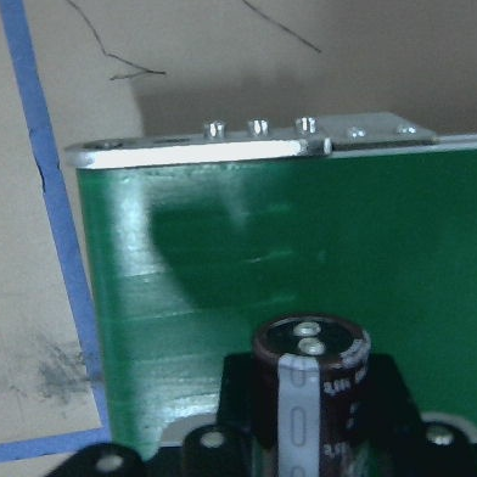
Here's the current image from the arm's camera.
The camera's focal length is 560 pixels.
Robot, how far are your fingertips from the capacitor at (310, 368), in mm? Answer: About 34 mm
